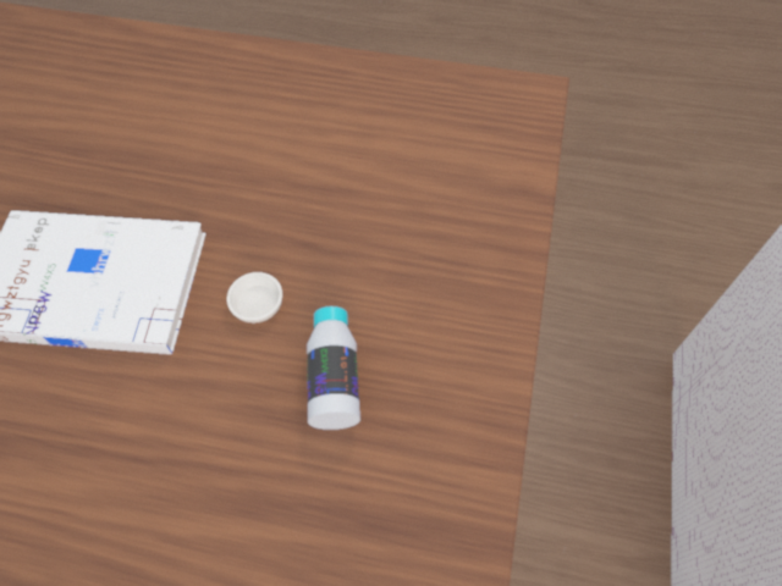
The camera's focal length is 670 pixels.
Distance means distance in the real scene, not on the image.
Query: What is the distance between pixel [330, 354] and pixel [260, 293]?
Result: roughly 5 inches
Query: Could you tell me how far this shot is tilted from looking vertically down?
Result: roughly 30 deg
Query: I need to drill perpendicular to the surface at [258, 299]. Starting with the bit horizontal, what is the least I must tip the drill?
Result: roughly 90 deg
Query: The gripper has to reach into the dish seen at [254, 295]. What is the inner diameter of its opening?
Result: roughly 2 inches
